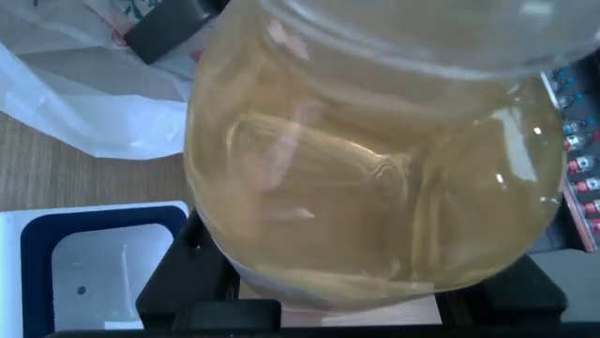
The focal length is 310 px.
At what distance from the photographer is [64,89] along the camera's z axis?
9.07 inches

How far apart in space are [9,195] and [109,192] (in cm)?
6.1

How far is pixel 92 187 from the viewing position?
23.5cm

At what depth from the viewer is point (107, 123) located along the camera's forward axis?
0.220m

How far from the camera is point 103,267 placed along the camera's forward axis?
0.563ft

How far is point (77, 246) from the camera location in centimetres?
16.4

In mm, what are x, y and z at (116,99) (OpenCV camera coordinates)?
(-148, -55, 243)

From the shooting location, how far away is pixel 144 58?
0.304 meters

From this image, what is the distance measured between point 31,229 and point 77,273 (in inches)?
1.24

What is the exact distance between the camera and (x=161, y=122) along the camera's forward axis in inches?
9.51

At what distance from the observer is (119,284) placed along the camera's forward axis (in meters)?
0.175

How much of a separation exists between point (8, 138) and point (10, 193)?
0.038 metres

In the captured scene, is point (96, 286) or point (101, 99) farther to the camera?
point (101, 99)

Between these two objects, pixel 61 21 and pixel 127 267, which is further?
pixel 61 21

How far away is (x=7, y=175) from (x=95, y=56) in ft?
0.410

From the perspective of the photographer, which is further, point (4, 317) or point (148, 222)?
point (148, 222)

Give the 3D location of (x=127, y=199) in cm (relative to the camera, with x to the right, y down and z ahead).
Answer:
(-14.7, 2.7, 25.7)
